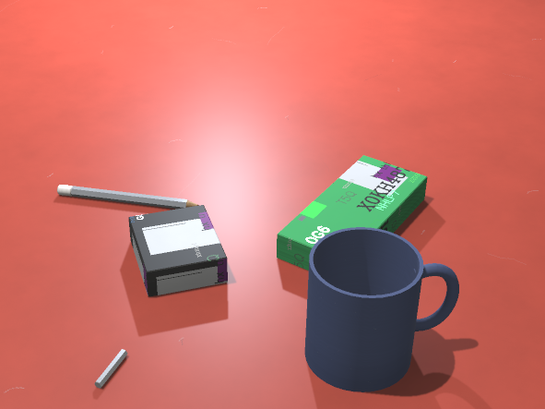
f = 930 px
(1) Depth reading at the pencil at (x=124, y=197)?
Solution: 92.4 cm
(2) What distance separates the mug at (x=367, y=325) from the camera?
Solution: 68.2 cm
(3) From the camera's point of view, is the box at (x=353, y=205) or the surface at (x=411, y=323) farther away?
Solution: the box at (x=353, y=205)
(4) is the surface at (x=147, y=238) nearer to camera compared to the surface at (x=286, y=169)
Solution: yep
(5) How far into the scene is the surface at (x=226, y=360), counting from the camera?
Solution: 74.8 cm
